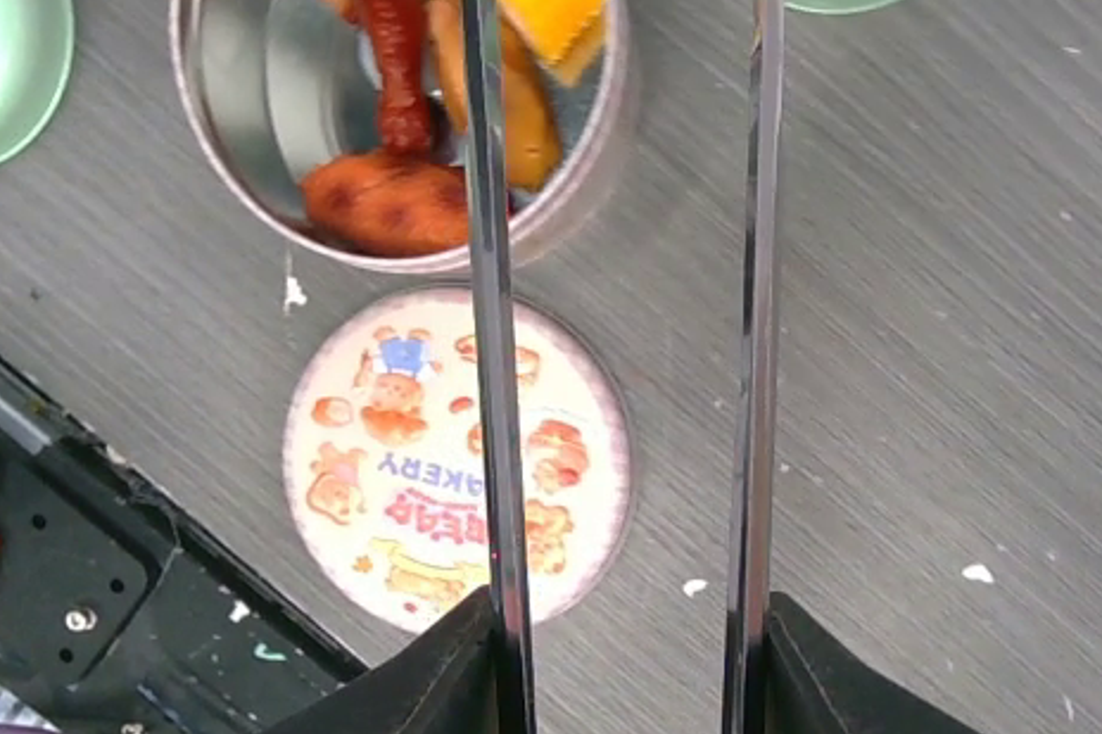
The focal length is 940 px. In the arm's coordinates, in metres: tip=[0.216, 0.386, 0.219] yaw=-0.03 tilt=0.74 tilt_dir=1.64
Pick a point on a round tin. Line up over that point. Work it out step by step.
Round tin: pixel (381, 438)
Spot straight below the gripper: (688, 470)
Gap right in the picture ≈ -0.113 m
Gap up in the picture ≈ 0.013 m
Picture right, in the arm's axes = (cos(yaw), sin(yaw)) = (cos(-0.03), sin(-0.03)) = (1.000, -0.030)
Picture up, in the arm's axes = (-sin(yaw), cos(yaw)) = (0.030, 1.000)
Move = gap right × picture right + gap up × picture up = -0.113 × (1.000, -0.030) + 0.013 × (0.030, 1.000) = (-0.113, 0.016) m
New position = tip + move = (0.216, 0.386) + (-0.113, 0.016) = (0.103, 0.402) m
Length of the move = √((-0.113)² + 0.016²) = 0.114 m
Already lined up (within 0.02 m)? 0.114 ≥ 0.02, so no
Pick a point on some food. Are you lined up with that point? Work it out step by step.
Food: pixel (533, 148)
Spot straight below the gripper: (688, 470)
Gap right in the picture ≈ -0.051 m
Gap up in the picture ≈ 0.112 m
Picture right, in the arm's axes = (cos(yaw), sin(yaw)) = (cos(-0.03), sin(-0.03)) = (1.000, -0.030)
Picture up, in the arm's axes = (-sin(yaw), cos(yaw)) = (0.030, 1.000)
Move = gap right × picture right + gap up × picture up = -0.051 × (1.000, -0.030) + 0.112 × (0.030, 1.000) = (-0.048, 0.114) m
New position = tip + move = (0.216, 0.386) + (-0.048, 0.114) = (0.168, 0.500) m
Length of the move = √((-0.048)² + 0.114²) = 0.124 m
Lined up (within 0.02 m)? 0.124 ≥ 0.02, so no
